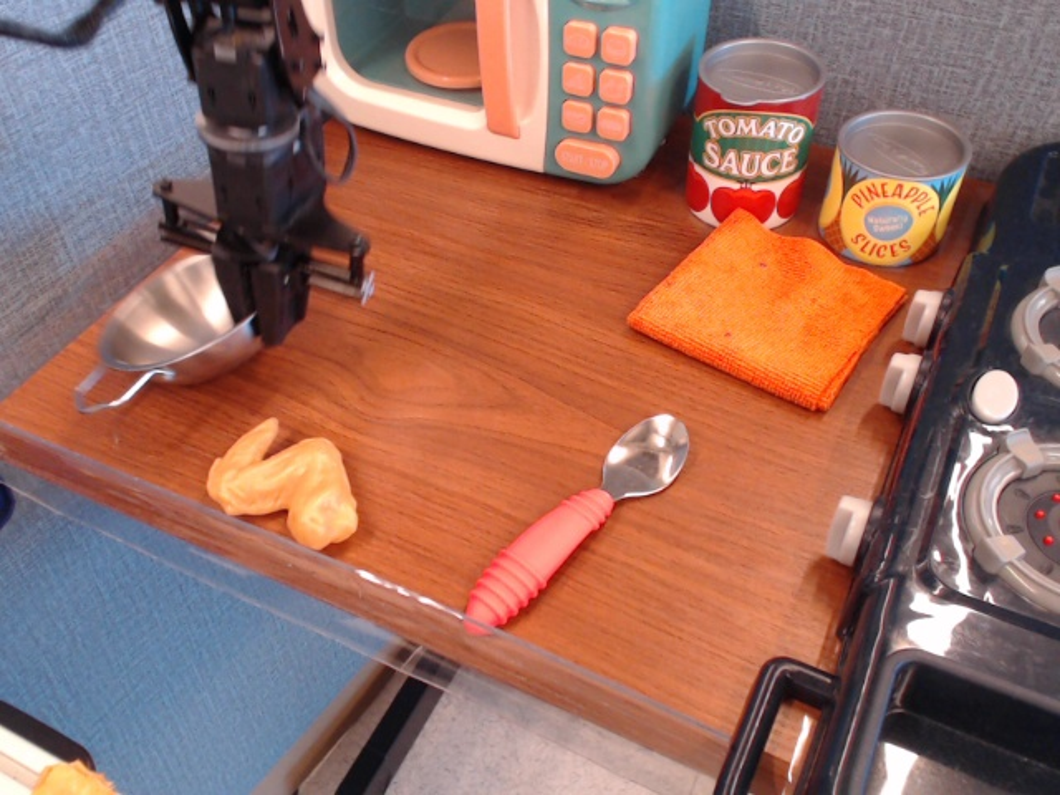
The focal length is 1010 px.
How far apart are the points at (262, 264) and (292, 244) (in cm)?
1.6
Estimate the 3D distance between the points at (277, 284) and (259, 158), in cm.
6.0
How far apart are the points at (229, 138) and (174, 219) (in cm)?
7.9
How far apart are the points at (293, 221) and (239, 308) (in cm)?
5.5
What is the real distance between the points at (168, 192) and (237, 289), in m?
0.050
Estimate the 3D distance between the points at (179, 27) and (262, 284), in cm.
11.1
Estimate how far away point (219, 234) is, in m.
0.444
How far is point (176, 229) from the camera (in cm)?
45.4
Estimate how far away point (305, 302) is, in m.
0.474
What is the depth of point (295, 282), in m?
0.444
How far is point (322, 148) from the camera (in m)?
0.440
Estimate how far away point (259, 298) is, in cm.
46.9
